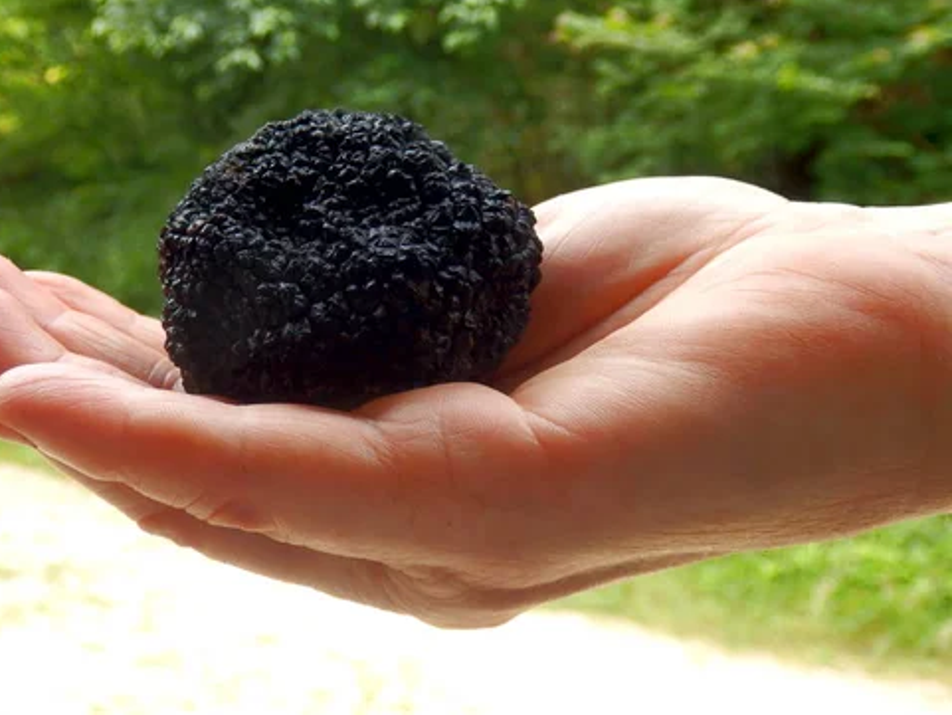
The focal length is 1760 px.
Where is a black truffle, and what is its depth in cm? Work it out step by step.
Location: (345, 266)
Edges: (163, 282), (539, 246)
Size in pixels = √((539 − 163)² + (282 − 246)²) = 378 px
Physical size ≈ 6.8 cm
Depth = focal length × physical size / size in pixels = 1760 × 6.8 / 378 = 31.7 cm
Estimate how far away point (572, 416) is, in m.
0.28
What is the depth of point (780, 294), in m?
0.29
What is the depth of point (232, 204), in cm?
32.4
